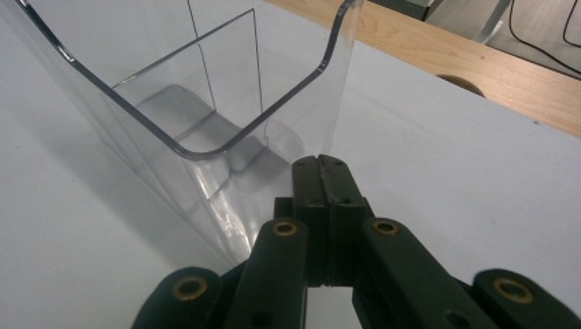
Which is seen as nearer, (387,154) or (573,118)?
(387,154)

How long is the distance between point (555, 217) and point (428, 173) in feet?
0.21

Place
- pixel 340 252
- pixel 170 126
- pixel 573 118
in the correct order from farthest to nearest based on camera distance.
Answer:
pixel 573 118, pixel 170 126, pixel 340 252

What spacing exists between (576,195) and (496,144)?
45 mm

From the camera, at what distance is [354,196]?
0.268 ft

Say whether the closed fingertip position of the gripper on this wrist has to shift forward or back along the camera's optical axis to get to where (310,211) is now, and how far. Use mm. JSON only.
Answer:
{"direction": "back", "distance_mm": 35}

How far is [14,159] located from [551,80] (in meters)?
0.38

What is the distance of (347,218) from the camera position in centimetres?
7.7

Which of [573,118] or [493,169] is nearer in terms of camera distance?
[493,169]

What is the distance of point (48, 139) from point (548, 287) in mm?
271

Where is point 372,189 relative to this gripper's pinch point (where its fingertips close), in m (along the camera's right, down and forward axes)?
(0.035, 0.007, 0.046)

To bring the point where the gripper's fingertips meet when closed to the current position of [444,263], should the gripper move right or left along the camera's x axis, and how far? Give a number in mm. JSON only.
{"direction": "right", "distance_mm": 63}

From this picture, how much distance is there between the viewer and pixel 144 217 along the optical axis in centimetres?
14.7

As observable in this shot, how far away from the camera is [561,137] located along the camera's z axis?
18.1cm

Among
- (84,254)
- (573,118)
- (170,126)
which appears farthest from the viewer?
(573,118)

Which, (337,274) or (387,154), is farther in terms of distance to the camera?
(387,154)

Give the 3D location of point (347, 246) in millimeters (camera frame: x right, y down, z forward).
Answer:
(15, 21, 78)

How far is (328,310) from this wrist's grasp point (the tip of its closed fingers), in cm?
5.6

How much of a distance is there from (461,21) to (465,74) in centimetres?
144.6

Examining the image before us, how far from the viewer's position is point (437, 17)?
1.41 m

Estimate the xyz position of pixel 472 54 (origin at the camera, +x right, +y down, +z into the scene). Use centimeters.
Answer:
(16.2, -9.8, 26.2)

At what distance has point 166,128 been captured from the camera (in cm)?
18.2

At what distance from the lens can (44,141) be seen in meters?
0.17

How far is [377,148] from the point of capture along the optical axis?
0.574 ft

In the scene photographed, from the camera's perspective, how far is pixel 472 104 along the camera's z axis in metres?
0.20

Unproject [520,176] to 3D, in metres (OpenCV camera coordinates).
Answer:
(0.129, 0.007, 0.166)

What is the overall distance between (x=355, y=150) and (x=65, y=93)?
189 mm
